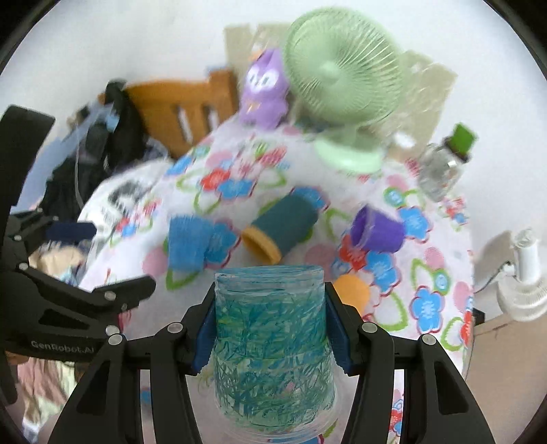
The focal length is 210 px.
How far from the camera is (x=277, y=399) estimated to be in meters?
0.073

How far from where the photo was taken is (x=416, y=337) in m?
0.237

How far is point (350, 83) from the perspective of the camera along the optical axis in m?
0.232

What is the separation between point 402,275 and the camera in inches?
11.53

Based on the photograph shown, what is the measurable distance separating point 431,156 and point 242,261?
0.458 metres

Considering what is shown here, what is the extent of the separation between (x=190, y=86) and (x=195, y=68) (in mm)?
70

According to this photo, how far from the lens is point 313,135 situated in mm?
495

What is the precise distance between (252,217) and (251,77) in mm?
369

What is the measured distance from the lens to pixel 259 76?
40.9 cm

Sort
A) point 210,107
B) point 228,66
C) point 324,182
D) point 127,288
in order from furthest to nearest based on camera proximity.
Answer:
point 210,107 > point 228,66 > point 324,182 > point 127,288

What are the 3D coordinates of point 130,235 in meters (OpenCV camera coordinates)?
(-0.276, 0.004, 0.346)

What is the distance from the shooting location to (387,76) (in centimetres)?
19.6

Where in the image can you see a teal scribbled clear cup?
[272, 345]

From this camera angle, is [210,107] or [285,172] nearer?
[285,172]

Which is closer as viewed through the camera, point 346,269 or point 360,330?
point 360,330

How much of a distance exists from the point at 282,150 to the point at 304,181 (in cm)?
11.4

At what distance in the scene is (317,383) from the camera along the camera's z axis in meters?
0.079

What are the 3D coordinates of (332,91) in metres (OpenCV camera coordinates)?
(0.094, -0.220, 0.261)
